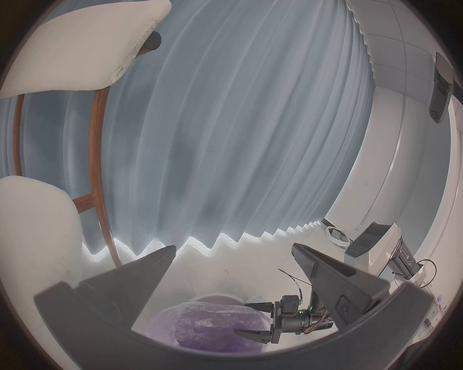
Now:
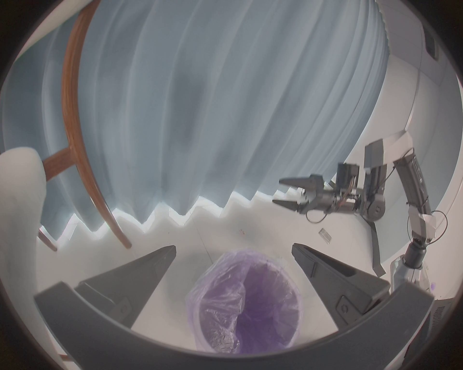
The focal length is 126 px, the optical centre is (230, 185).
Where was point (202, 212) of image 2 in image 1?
[191, 251]
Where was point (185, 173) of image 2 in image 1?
[177, 218]
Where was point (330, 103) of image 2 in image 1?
[310, 153]
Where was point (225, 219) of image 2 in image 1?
[212, 259]
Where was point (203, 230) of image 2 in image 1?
[190, 267]
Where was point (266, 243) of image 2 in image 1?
[249, 283]
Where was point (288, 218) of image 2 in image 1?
[273, 259]
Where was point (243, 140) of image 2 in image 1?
[227, 193]
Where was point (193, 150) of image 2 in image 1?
[185, 201]
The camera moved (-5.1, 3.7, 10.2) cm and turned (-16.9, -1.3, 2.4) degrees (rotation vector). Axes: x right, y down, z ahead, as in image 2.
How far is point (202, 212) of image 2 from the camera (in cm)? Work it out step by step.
Match in image 1: (191, 251)
Lens distortion: too large to triangulate
Depth by eye ≈ 65.2 cm
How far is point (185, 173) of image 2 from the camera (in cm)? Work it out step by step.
Match in image 1: (177, 218)
Lens distortion: small
With the camera's turn undone = (177, 218) rotated by (16.9, 1.3, -2.4) degrees = (183, 182)
Disparity in y = 182 - 173 = 9 px, too small to triangulate
Depth by eye ≈ 41.8 cm
